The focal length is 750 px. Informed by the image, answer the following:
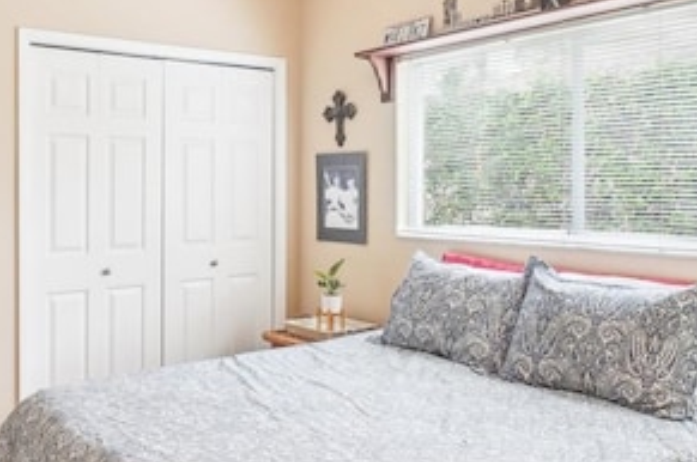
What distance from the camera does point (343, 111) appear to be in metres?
4.25

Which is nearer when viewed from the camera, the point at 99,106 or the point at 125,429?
the point at 125,429

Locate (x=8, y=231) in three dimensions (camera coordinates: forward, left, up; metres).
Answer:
(3.40, 1.63, 0.00)

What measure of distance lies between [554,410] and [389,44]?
84.6 inches

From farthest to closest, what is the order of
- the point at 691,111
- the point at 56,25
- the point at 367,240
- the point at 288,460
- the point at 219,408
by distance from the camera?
the point at 367,240
the point at 56,25
the point at 691,111
the point at 219,408
the point at 288,460

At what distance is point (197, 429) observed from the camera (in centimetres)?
208

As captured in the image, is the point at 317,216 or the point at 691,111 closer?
the point at 691,111

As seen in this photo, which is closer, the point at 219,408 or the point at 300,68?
the point at 219,408

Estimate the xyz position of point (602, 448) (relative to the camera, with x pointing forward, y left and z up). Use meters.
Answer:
(2.09, -0.64, -0.56)

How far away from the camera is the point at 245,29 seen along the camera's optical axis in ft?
14.1

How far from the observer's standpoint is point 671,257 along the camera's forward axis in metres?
2.96

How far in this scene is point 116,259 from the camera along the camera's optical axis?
3.79 meters

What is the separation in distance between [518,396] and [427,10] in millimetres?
2042

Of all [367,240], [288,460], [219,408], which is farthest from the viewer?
[367,240]

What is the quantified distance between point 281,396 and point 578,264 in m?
1.44

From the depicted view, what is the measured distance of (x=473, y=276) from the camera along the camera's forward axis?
3108 millimetres

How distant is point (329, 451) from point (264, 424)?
26 cm

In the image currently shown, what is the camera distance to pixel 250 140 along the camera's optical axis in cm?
434

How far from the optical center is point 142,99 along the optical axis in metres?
3.86

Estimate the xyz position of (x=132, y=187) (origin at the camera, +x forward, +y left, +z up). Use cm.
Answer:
(384, 115, 23)

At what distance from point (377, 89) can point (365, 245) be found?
85 centimetres

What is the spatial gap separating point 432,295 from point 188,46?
1.98 meters

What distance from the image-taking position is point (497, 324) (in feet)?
9.47
